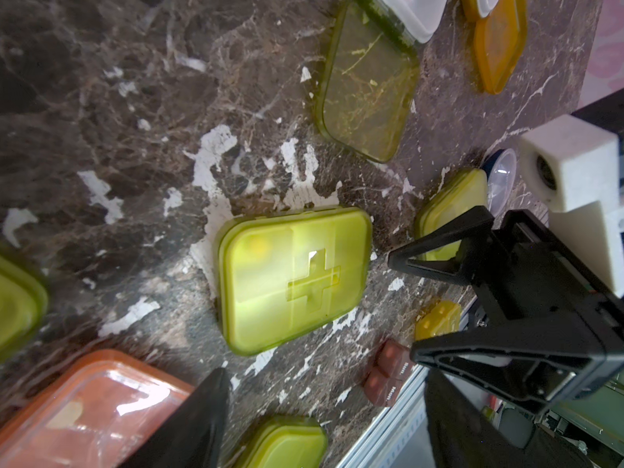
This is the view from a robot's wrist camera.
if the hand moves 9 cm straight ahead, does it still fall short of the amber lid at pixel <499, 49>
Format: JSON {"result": true}
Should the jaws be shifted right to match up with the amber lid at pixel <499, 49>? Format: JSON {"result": true}
